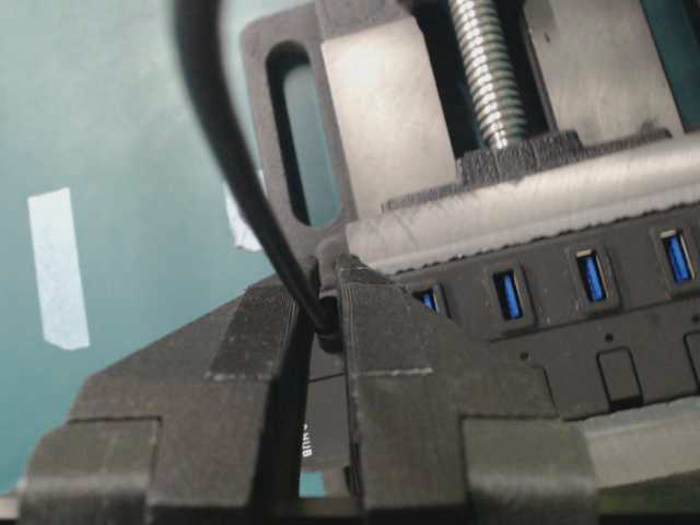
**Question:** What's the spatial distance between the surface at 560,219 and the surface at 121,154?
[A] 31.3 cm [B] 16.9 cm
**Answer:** B

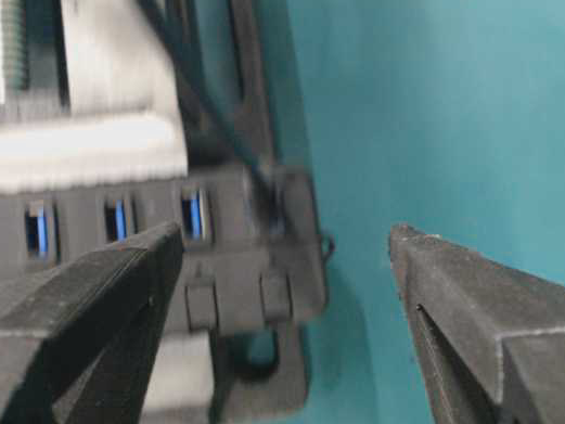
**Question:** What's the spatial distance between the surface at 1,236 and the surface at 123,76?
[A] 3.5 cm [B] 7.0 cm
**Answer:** B

